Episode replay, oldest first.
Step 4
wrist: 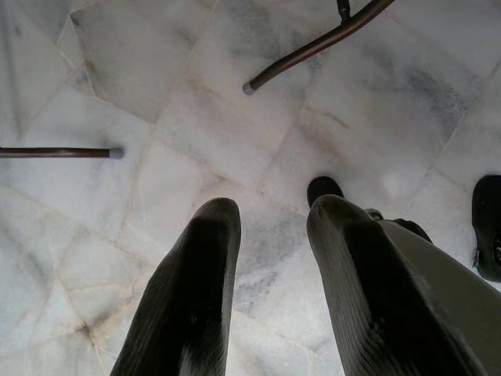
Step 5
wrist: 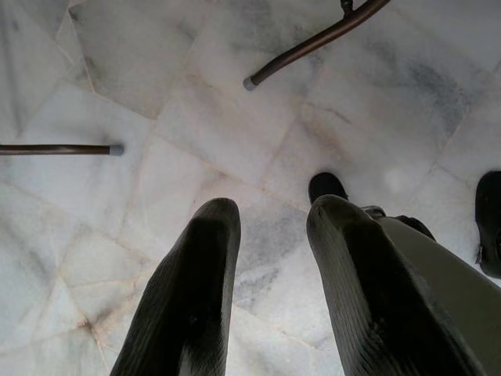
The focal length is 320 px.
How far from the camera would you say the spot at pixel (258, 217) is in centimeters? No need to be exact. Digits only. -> 67
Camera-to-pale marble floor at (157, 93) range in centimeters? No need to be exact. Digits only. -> 70
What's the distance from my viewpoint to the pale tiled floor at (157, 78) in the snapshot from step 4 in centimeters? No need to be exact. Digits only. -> 70
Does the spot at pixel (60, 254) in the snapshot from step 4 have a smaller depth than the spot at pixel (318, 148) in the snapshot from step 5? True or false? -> False
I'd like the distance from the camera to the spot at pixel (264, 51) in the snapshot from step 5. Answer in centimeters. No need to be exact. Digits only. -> 65
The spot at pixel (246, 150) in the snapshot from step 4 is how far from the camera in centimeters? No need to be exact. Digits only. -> 67
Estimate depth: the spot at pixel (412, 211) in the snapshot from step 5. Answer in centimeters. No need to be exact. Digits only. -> 62
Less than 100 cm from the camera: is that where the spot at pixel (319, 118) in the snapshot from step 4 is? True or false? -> True
